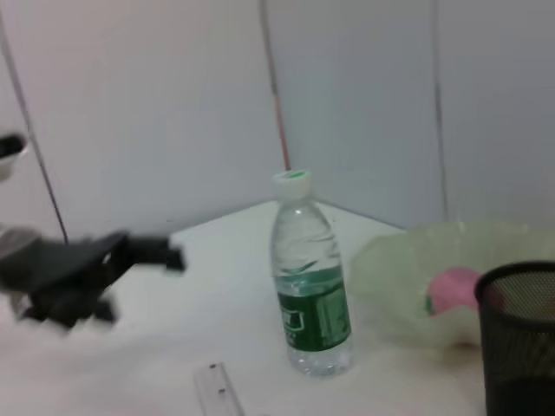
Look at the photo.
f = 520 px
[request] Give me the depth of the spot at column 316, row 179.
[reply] Approximately 91 cm.
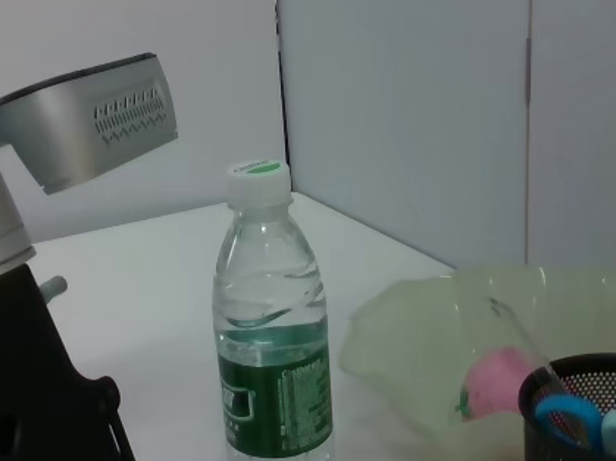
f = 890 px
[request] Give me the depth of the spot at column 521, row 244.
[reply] Approximately 67 cm.
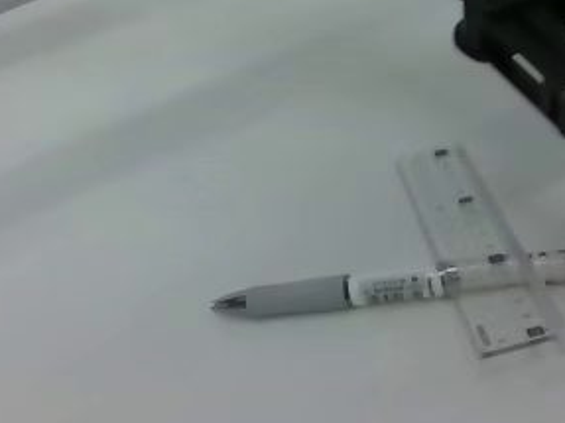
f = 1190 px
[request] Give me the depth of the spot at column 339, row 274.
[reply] Approximately 44 cm.
